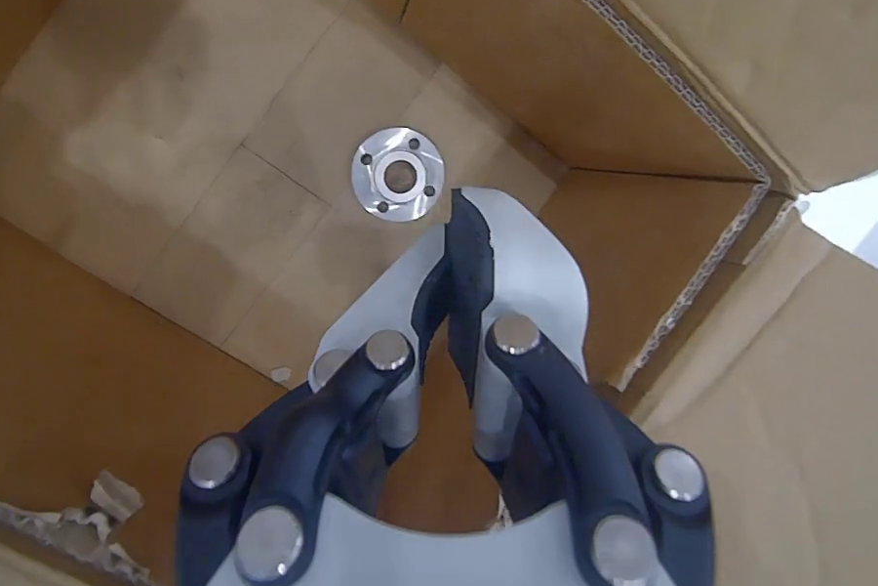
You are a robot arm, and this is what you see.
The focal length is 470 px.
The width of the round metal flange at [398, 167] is 5.5 cm.
